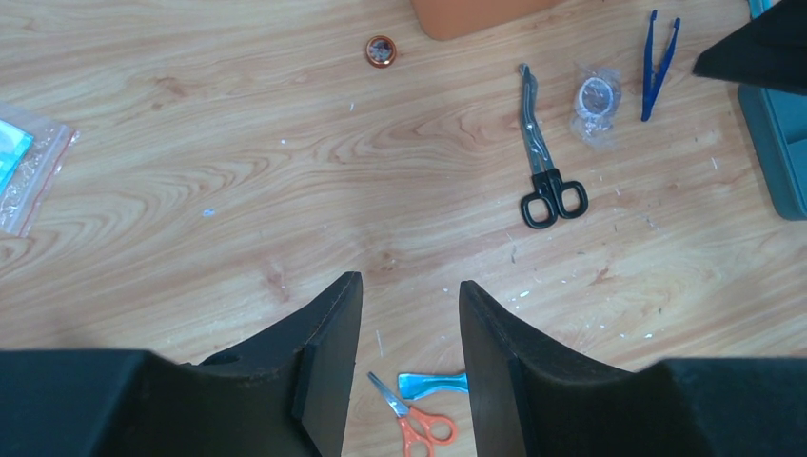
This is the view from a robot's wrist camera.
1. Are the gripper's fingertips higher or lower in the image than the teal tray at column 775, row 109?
lower
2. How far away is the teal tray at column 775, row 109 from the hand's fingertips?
42.2 cm
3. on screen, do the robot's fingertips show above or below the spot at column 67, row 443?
above
